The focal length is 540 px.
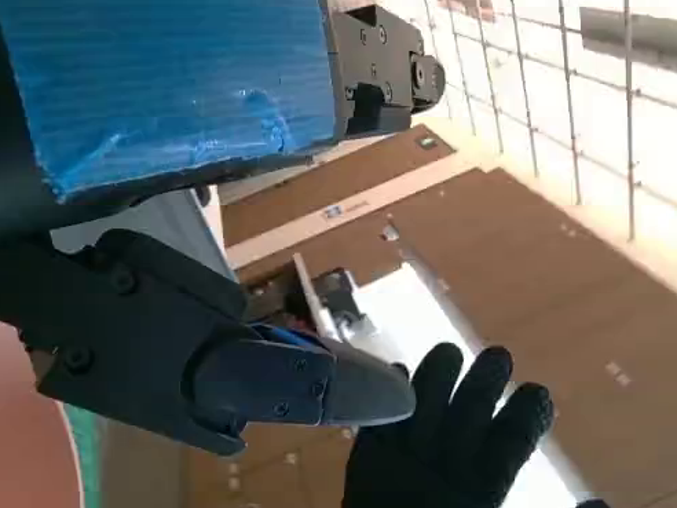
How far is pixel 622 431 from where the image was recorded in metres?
2.318

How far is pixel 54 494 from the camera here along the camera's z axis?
0.295 m

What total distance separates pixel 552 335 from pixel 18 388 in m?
2.895

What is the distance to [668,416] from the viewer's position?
2.318m

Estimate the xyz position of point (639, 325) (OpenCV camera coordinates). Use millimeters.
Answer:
(1551, 368, 2739)

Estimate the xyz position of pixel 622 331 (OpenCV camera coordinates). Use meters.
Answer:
(1.466, 0.397, 2.744)

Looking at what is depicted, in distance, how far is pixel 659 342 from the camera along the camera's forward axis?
2.630m

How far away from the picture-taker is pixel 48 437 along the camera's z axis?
0.306m

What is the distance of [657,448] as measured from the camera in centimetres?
222.2

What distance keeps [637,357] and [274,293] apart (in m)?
2.273

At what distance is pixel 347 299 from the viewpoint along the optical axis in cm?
368.6

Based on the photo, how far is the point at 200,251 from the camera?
1099 millimetres

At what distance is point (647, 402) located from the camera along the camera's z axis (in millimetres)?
2395

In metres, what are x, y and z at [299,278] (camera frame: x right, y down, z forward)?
(-0.280, 0.177, 3.895)
